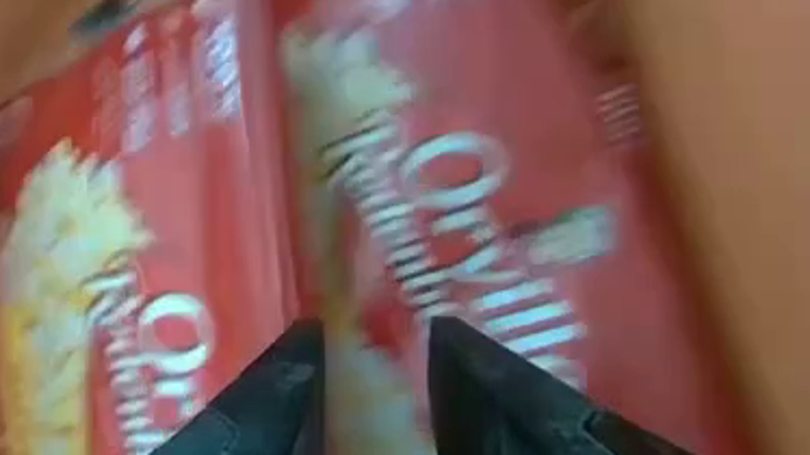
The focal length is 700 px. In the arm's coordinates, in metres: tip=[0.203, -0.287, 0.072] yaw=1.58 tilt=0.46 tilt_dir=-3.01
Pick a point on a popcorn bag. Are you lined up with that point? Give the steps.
Popcorn bag: pixel (484, 230)
Spot straight below the gripper: (378, 352)
Gap right in the picture ≈ 0.019 m
Gap up in the picture ≈ 0.022 m
Picture right, in the arm's axes = (cos(yaw), sin(yaw)) = (cos(1.58), sin(1.58)) = (-0.009, 1.000)
Picture up, in the arm's axes = (-sin(yaw), cos(yaw)) = (-1.000, -0.009)
Move = gap right × picture right + gap up × picture up = 0.019 × (-0.009, 1.000) + 0.022 × (-1.000, -0.009) = (-0.022, 0.019) m
Goal = tip + move = (0.203, -0.287) + (-0.022, 0.019) = (0.181, -0.268) m
Distance to move = √((-0.022)² + 0.019²) = 0.029 m
Lined up (within 0.02 m)? 0.029 ≥ 0.02, so no
